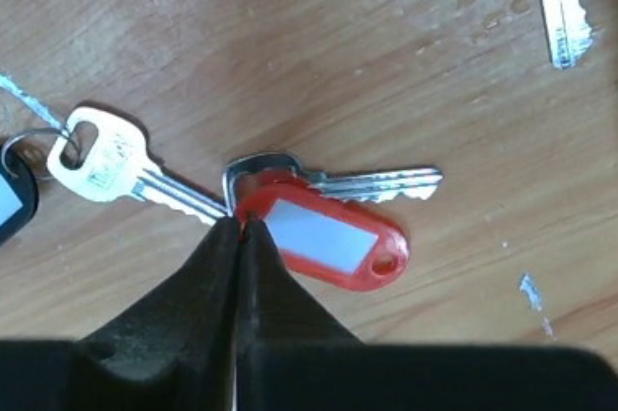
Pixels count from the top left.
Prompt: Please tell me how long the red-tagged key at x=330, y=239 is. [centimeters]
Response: 4.8 centimeters

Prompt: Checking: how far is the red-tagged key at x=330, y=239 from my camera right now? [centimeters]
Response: 16.2 centimeters

